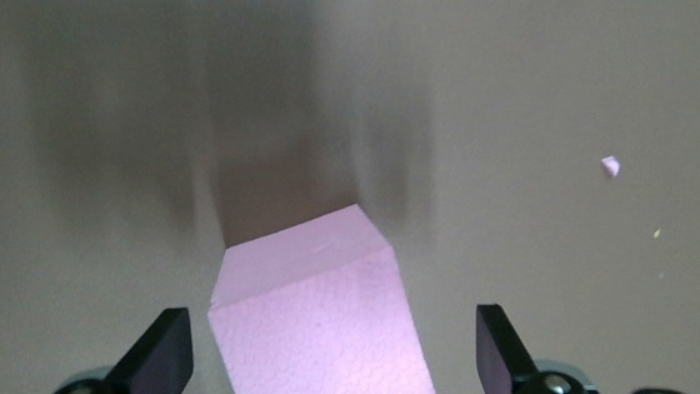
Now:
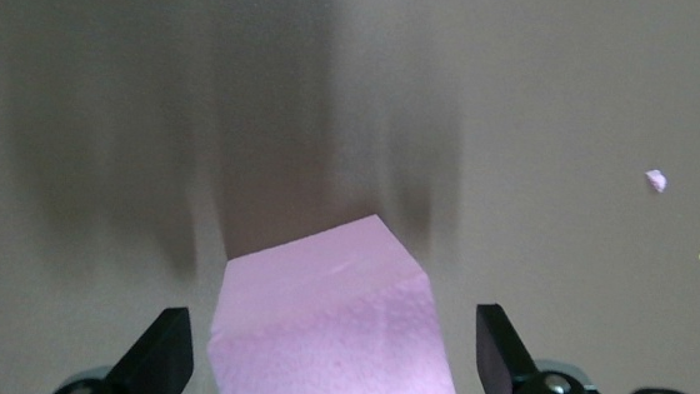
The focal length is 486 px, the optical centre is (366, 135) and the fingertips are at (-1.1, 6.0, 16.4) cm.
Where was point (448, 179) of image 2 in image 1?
[420, 171]
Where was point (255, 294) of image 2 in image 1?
[249, 272]
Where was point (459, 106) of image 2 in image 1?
[430, 103]
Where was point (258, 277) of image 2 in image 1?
[251, 258]
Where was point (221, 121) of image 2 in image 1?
[216, 121]
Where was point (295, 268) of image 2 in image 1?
[283, 250]
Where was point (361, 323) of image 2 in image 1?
[337, 289]
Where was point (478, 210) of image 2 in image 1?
[448, 198]
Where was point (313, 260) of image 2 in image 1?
[299, 243]
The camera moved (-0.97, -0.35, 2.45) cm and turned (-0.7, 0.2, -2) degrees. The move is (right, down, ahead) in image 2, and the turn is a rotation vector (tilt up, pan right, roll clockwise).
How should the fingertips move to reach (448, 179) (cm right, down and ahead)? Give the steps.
In image 1: (420, 171)
Lens distortion: small
Without the rotation = (420, 171) rotated by (0.7, -0.2, 2) degrees = (417, 167)
Parallax in x = 417 - 448 = -31 px
Pixels from centre = 417 - 366 = 51 px
Depth = (focal length * move right - pixels from centre * move ahead) / parallax = (486 * (-0.97) - 51 * 2.45) / (-31) = (-471.42 - 124.95) / (-31) = -596.37 / (-31) = 19.2 cm
Right of the camera = (x - centre x) * depth / focal length = (448 - 366) * 19.2 / 486 = 3.2 cm
Down from the camera = (y - centre y) * depth / focal length = (179 - 135) * 19.2 / 486 = 1.7 cm
Offset = (right, down, depth) - fingertips = (3.2, 1.7, 19.2) - (-1.1, 6.0, 16.4) = (4.3, -4.3, 2.8) cm
If I closed now, would that point be between the fingertips? no
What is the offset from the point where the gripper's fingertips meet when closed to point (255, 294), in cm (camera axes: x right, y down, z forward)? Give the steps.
In image 1: (249, 272)
Lens distortion: small
Without the rotation = (249, 272) rotated by (0.7, -0.2, 2) degrees = (243, 262)
Parallax in y = 262 - 294 = -32 px
Pixels from centre = 262 - 135 = 127 px
Depth = (focal length * move down - pixels from centre * move ahead) / parallax = (486 * (-0.35) - 127 * 2.45) / (-32) = (-170.1 - 311.15) / (-32) = -481.25 / (-32) = 15.0 cm
Right of the camera = (x - centre x) * depth / focal length = (255 - 366) * 15.0 / 486 = -3.4 cm
Down from the camera = (y - centre y) * depth / focal length = (294 - 135) * 15.0 / 486 = 4.9 cm
Offset = (right, down, depth) - fingertips = (-3.4, 4.9, 15.0) - (-1.1, 6.0, 16.4) = (-2.3, -1.1, -1.4) cm
If I closed now, would that point be between the fingertips? maybe
